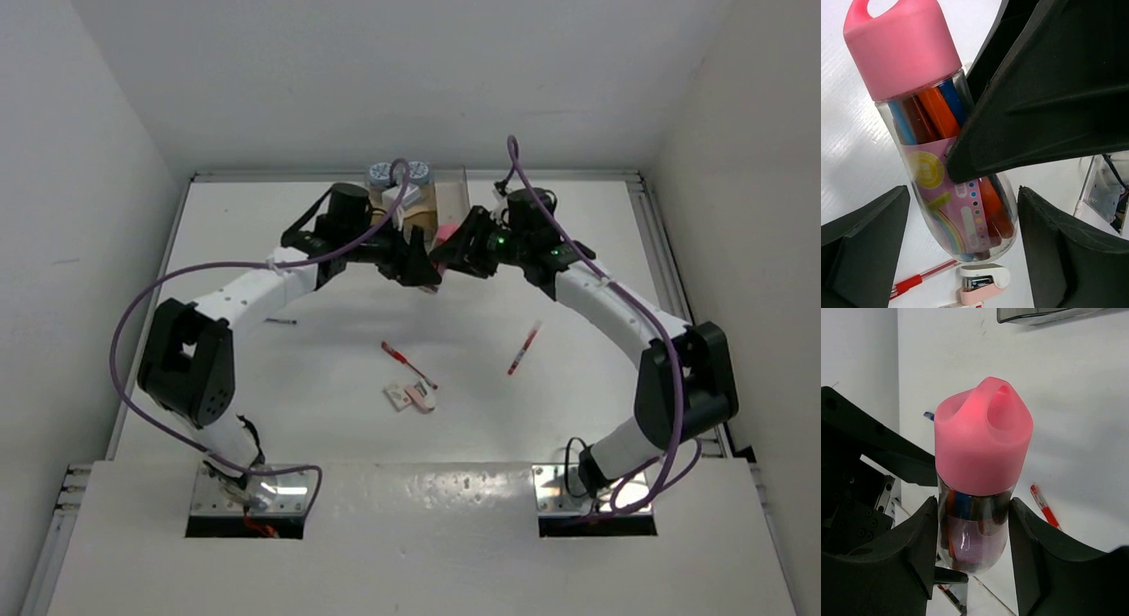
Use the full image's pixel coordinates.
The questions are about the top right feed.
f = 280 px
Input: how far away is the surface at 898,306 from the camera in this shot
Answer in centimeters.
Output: Estimated at 29.8 centimeters.
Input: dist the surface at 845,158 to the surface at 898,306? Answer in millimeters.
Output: Roughly 173 millimeters.
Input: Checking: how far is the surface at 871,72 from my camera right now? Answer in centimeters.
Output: The surface at 871,72 sits about 10.6 centimeters away.
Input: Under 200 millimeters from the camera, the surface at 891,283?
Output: Yep.
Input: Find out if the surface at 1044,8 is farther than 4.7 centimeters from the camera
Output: Yep.
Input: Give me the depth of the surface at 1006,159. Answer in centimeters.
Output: It's 11.2 centimeters away.
